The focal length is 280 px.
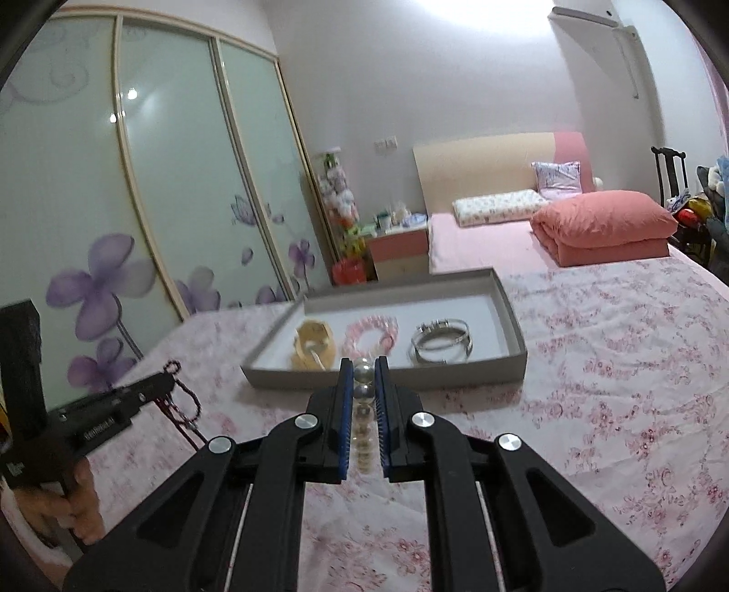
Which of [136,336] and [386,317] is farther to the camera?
[136,336]

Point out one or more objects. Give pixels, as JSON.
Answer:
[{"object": "pearl bracelet", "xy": [363, 410]}]

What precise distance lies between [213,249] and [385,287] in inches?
43.79

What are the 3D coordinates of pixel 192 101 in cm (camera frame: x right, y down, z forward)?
(-91.4, -103.7, 101.9)

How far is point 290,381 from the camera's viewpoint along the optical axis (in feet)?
1.00

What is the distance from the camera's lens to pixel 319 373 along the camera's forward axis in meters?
0.28

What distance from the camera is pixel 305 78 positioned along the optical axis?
183.8 centimetres

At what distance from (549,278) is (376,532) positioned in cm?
41.7

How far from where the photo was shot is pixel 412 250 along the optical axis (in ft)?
6.53

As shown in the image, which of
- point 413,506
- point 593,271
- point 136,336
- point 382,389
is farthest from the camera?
point 136,336

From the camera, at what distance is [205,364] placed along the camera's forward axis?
42.0cm

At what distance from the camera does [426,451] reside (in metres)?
0.07

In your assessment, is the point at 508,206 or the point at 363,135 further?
the point at 363,135

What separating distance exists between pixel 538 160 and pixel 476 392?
2.20 meters

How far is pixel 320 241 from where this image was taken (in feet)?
7.52

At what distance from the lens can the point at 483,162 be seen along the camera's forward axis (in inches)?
71.69

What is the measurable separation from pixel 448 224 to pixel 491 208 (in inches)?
12.86

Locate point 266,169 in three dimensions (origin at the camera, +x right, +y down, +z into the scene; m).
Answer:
(-0.645, -0.840, 1.653)
